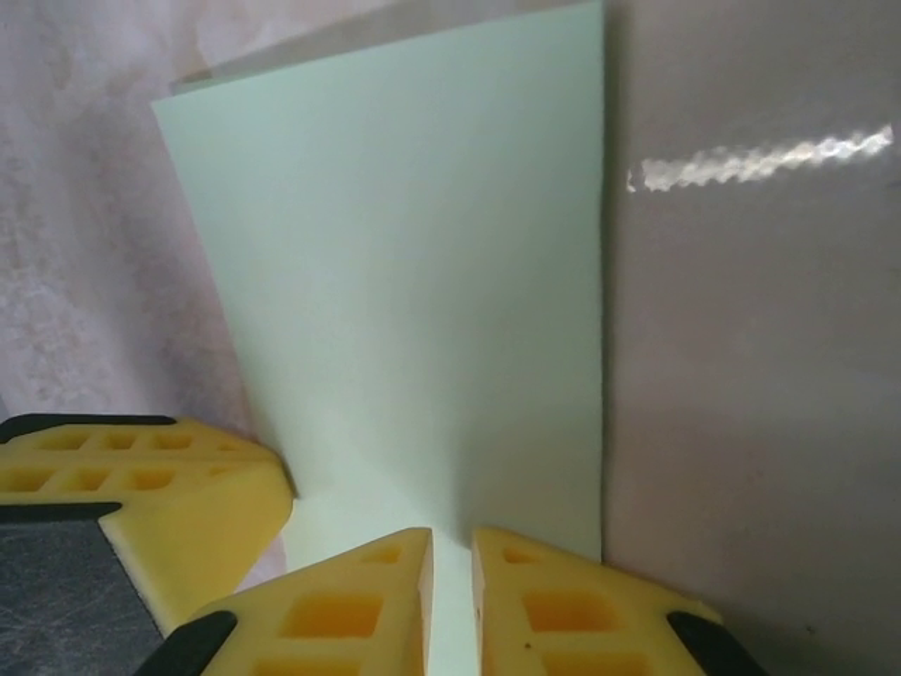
Question: Left/right offset of the paper seen at (x=396, y=197) with respect to the end effector, in inches?
Answer: Left 0.3 inches.

Question: In this picture, how far from the camera is the paper seen at (x=396, y=197), in inches?
Answer: Roughly 3.1 inches.

